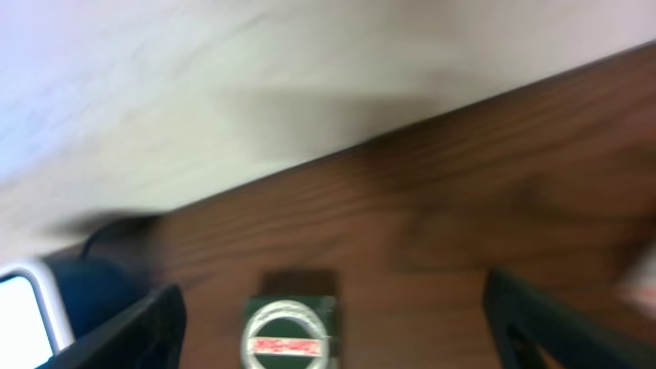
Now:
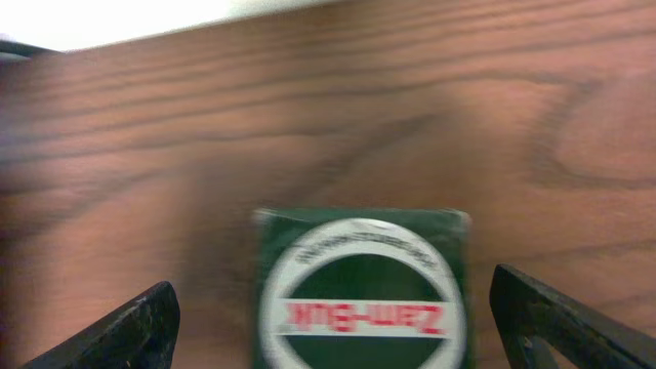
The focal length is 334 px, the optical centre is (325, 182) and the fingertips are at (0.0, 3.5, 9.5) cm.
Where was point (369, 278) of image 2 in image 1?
[288, 327]
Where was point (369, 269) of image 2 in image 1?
[288, 324]
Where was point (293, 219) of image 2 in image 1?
[258, 300]
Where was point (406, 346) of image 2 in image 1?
[302, 361]
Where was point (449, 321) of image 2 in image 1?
[322, 348]
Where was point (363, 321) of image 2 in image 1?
[285, 347]
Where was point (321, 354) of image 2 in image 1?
[267, 361]
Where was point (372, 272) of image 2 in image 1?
[289, 325]
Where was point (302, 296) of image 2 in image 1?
[260, 336]
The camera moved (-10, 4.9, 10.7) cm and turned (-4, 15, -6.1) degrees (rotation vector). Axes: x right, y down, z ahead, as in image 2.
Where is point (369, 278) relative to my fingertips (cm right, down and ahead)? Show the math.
Match in image 1: (288, 327)
Lens distortion: small
Without the rotation = (288, 327) rotated by (4, -15, 6.1) degrees = (182, 300)
Shift in x = 182 - 369 = -187 px
Pixels from centre = 182 - 325 = -143 px
Depth = (focal length × move right - pixels from centre × move ahead) / shift = (334 × (-10) - (-143) × 10.7) / (-187) = (-3340 - (-1530.1)) / (-187) = -1809.9 / (-187) = 9.7 cm
Right of the camera = (x - centre x) × depth / focal length = (369 - 325) × 9.7 / 334 = 1.3 cm
Down from the camera = (y - centre y) × depth / focal length = (278 - 182) × 9.7 / 334 = 2.8 cm
From the fingertips = (right, down, depth) - fingertips = (1.3, 2.8, 9.7) - (0.0, 3.5, 9.5) = (1.3, -0.7, 0.2) cm
Would the fingertips close on that exact spot? yes
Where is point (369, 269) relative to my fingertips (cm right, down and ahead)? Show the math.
Match in image 1: (288, 324)
Lens distortion: small
Without the rotation = (288, 324) rotated by (4, -15, 6.1) degrees = (182, 297)
Shift in x = 182 - 369 = -187 px
Pixels from centre = 182 - 325 = -143 px
Depth = (focal length × move right - pixels from centre × move ahead) / shift = (334 × (-10) - (-143) × 10.7) / (-187) = (-3340 - (-1530.1)) / (-187) = -1809.9 / (-187) = 9.7 cm
Right of the camera = (x - centre x) × depth / focal length = (369 - 325) × 9.7 / 334 = 1.3 cm
Down from the camera = (y - centre y) × depth / focal length = (269 - 182) × 9.7 / 334 = 2.5 cm
From the fingertips = (right, down, depth) - fingertips = (1.3, 2.5, 9.7) - (0.0, 3.5, 9.5) = (1.3, -1.0, 0.2) cm
Would the fingertips close on that exact spot? maybe
